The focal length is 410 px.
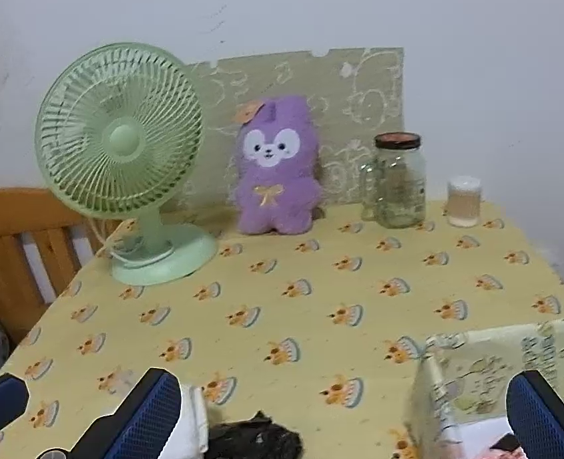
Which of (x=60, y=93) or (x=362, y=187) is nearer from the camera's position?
(x=60, y=93)

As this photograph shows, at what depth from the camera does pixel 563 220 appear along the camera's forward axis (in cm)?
70.5

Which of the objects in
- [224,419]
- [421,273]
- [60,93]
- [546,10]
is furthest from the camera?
[546,10]

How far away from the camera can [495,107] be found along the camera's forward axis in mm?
642

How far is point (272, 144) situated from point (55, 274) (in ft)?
1.969

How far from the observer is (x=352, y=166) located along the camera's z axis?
72.1 cm

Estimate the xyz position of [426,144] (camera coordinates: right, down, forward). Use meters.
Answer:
(0.251, -0.154, 0.689)

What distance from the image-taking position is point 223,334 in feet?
1.446

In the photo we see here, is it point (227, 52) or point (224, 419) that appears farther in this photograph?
point (227, 52)

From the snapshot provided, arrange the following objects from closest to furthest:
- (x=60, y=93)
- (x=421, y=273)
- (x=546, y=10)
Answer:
1. (x=60, y=93)
2. (x=421, y=273)
3. (x=546, y=10)

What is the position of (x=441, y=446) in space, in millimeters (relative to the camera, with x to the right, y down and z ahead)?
(78, 110, 176)

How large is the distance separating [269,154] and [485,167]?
39.4 centimetres

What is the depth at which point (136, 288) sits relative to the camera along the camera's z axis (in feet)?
1.838

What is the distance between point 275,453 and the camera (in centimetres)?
26.3

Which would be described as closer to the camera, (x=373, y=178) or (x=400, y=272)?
(x=400, y=272)

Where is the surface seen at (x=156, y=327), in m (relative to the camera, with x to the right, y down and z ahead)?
(-0.153, 0.114, 0.468)

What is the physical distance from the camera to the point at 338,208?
0.733 metres

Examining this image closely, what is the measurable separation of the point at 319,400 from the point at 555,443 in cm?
28.9

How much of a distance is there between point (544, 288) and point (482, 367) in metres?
0.263

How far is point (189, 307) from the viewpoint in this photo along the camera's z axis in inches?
19.68

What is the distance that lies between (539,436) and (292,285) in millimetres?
444

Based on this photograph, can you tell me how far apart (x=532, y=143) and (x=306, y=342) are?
57.6 cm

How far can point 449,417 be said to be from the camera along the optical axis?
7.25 inches
